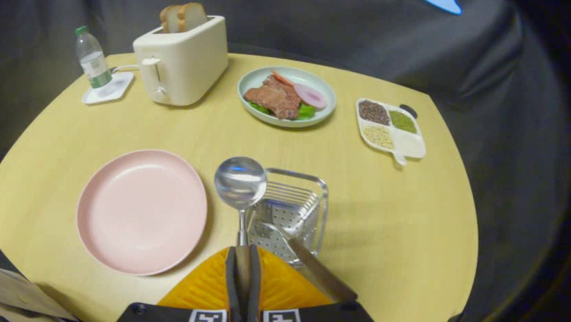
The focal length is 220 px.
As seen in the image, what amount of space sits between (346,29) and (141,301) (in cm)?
82.5

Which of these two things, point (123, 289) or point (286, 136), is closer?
point (123, 289)

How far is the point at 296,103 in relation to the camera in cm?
41.2

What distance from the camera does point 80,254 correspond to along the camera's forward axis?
0.668 ft

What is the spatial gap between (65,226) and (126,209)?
143mm

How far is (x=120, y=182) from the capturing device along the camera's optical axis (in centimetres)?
28.4

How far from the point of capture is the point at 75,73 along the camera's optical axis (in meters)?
0.580

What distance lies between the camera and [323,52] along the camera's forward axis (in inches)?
24.27

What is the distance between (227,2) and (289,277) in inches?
30.13

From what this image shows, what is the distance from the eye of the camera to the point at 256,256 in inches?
4.81

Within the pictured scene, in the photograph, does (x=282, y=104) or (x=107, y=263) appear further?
(x=282, y=104)

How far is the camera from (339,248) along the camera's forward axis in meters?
0.286

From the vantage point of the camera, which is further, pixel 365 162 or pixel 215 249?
pixel 365 162

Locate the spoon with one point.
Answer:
[240, 183]

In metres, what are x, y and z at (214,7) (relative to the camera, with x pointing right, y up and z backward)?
(-0.194, 0.561, -0.526)

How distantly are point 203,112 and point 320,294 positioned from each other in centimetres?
41.8

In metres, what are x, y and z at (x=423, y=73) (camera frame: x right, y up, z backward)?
(0.447, 0.305, -0.551)

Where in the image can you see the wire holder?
[291,213]

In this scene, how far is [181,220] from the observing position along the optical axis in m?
0.270
